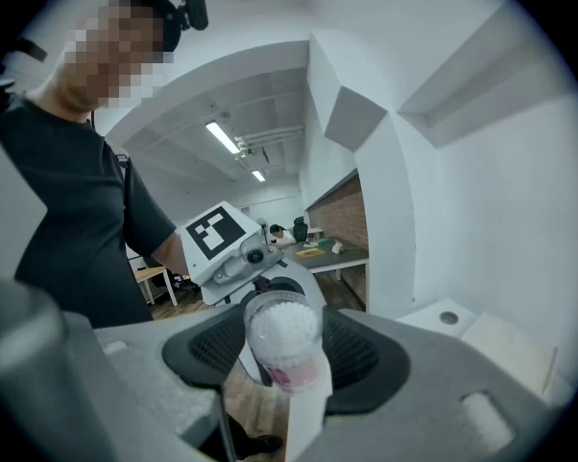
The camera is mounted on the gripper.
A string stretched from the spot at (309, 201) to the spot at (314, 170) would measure 1.53 m.
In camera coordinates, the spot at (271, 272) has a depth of 0.17 m.
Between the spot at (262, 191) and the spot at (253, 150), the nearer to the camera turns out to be the spot at (253, 150).
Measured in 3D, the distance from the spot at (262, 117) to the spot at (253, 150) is 0.81 m.
